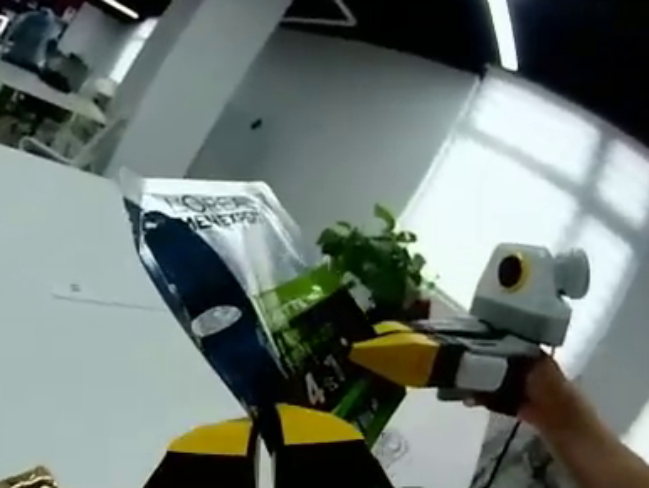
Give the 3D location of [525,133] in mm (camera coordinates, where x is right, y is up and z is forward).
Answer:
(1561, 804, 2304)

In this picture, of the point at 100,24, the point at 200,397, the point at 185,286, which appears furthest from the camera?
the point at 100,24

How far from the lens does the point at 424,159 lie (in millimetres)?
2621

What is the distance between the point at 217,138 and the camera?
3.55 metres

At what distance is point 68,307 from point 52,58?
3476mm

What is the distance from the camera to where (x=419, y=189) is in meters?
2.61

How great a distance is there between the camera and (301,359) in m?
0.16

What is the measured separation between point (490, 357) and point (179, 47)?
2.86 metres

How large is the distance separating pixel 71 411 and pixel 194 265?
0.28 meters

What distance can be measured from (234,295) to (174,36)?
290.4 centimetres

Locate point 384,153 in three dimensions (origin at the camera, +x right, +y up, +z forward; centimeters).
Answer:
(49.2, 70.8, 276.7)

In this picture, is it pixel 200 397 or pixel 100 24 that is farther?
pixel 100 24

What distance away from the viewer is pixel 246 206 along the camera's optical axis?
17.5cm

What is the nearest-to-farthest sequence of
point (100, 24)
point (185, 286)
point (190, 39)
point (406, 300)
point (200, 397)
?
point (185, 286), point (200, 397), point (406, 300), point (190, 39), point (100, 24)

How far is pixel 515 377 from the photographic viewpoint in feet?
0.64

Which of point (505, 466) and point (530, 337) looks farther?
point (505, 466)

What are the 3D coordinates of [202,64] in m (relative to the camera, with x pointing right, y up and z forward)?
(-0.924, 1.455, 2.491)

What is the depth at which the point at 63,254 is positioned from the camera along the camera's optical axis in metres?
0.45

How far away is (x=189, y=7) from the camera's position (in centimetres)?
225.1

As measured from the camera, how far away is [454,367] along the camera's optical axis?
0.605ft

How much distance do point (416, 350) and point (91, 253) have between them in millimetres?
562

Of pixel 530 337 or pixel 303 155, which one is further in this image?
pixel 303 155

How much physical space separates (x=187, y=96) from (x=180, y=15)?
716mm
